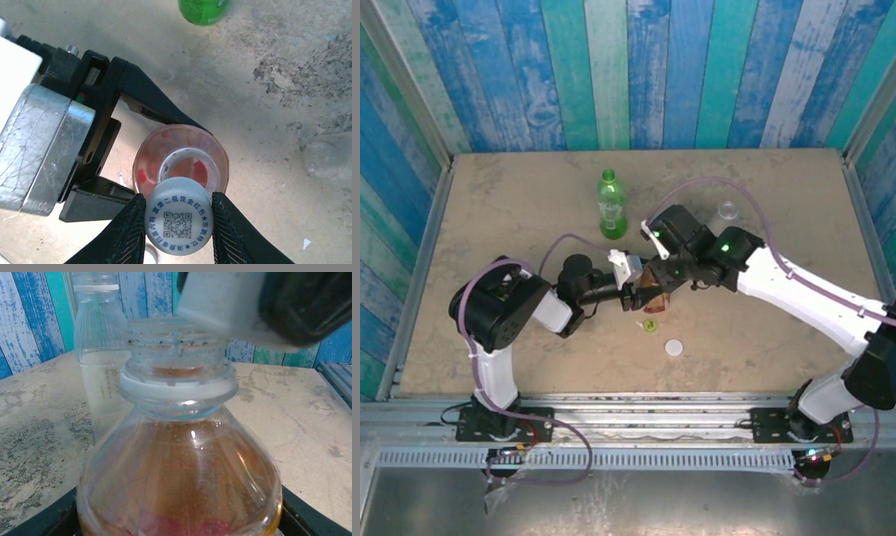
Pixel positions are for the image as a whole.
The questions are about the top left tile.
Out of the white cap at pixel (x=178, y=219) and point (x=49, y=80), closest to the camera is the white cap at pixel (x=178, y=219).
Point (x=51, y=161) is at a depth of 4.1in.
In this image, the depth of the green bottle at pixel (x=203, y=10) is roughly 10.6in.
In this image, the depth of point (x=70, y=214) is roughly 5.0in.
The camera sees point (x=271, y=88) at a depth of 11.6in.
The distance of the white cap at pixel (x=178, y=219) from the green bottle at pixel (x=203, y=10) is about 10.3in.
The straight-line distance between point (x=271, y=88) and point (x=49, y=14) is 12.9in.
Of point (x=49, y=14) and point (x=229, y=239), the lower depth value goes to point (x=229, y=239).
